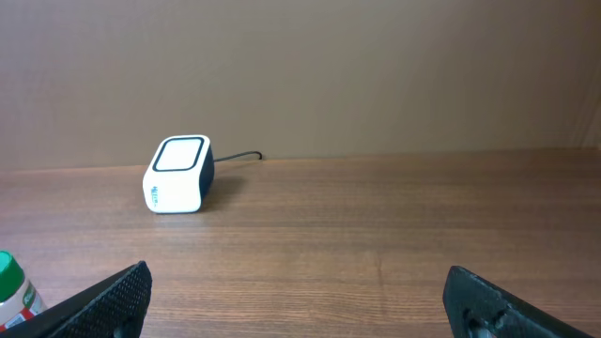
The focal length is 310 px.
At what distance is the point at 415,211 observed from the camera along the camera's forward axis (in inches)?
17.15

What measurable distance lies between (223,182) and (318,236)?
0.768 ft

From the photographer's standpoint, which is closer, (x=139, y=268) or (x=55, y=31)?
(x=139, y=268)

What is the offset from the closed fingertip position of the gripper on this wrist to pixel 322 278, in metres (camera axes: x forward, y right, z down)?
(0.241, 0.028, 0.087)

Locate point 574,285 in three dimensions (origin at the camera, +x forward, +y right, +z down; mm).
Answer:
(305, 279, 119)

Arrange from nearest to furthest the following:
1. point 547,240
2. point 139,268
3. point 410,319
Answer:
point 139,268 → point 410,319 → point 547,240

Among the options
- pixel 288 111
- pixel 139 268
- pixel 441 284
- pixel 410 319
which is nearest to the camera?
pixel 139 268

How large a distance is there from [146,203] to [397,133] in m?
0.464

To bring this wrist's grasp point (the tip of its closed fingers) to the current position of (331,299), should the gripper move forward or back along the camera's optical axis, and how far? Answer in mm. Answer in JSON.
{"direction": "forward", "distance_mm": 214}

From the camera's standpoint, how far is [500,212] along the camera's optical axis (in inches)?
16.54

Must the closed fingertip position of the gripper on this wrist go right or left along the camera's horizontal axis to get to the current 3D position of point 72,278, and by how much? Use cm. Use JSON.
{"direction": "left", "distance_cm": 27.0}

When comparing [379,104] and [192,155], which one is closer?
[192,155]

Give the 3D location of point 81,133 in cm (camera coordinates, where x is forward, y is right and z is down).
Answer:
(63.8, -45.8, -7.2)

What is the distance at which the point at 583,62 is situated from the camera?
0.520 m

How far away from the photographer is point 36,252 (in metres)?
0.412

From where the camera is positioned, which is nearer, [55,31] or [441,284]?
[441,284]

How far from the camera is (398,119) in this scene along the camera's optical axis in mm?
585

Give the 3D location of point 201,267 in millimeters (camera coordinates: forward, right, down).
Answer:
(364, -115, 119)

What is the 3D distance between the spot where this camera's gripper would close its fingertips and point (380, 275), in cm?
26.9

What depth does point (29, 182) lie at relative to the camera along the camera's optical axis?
0.619 metres

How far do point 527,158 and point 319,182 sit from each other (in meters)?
0.390

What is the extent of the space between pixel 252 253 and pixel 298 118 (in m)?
0.302

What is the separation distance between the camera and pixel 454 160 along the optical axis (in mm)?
576

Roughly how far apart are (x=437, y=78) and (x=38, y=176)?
0.830 metres

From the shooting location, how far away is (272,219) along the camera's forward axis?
0.443m

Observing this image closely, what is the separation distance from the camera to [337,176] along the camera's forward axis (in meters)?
0.546

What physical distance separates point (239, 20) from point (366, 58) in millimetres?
231
